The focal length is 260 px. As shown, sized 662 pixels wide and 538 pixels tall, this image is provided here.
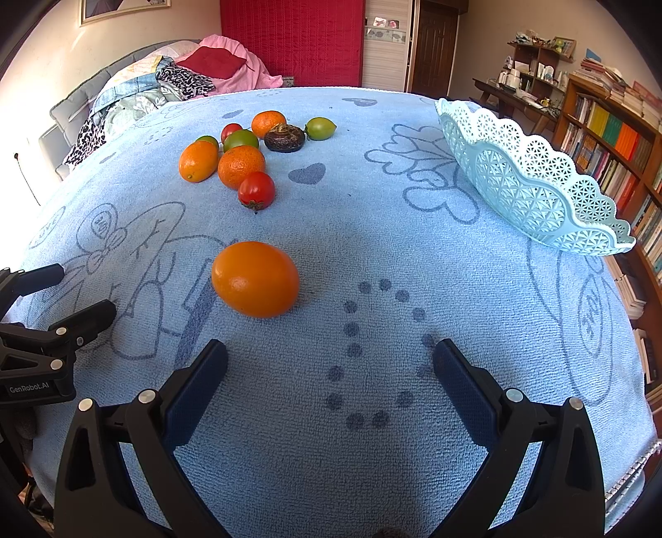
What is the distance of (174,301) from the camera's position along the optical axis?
128 millimetres

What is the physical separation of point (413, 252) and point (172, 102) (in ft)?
2.375

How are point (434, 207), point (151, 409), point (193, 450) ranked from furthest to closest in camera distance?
point (434, 207) → point (193, 450) → point (151, 409)

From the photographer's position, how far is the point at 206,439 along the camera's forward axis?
84 millimetres

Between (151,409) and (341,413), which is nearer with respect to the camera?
(151,409)

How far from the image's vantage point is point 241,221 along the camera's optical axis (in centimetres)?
16.9

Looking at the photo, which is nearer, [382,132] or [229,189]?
[229,189]

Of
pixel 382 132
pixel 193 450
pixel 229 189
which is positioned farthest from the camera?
pixel 382 132

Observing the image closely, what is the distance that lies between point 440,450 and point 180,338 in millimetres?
135

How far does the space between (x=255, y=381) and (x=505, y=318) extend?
0.431 ft

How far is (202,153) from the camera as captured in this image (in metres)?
0.189

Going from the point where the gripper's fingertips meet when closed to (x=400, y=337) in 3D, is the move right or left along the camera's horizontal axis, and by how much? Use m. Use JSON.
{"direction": "right", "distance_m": 0.033}

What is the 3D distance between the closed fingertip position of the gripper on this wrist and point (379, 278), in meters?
0.043

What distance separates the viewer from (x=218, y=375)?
0.316 feet

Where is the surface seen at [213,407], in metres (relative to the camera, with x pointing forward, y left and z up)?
(0.094, 0.051, -0.061)

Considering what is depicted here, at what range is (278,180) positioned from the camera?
0.199 m

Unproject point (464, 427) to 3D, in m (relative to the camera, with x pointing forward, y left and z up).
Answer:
(0.085, -0.060, -0.069)

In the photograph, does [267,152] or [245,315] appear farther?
[267,152]

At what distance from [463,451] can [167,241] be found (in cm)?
21.7

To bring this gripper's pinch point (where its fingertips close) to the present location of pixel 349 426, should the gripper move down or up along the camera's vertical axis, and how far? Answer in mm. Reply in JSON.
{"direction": "down", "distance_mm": 28}

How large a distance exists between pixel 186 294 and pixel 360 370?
0.104m

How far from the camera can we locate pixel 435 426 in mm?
87

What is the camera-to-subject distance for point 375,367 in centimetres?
10.8

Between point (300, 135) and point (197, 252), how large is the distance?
0.517 feet

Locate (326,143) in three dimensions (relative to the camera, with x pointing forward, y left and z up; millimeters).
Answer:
(246, 2, 136)

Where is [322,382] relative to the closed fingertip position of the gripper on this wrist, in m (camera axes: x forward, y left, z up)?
(-0.025, 0.003, -0.012)

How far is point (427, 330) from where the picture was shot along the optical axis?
116 millimetres
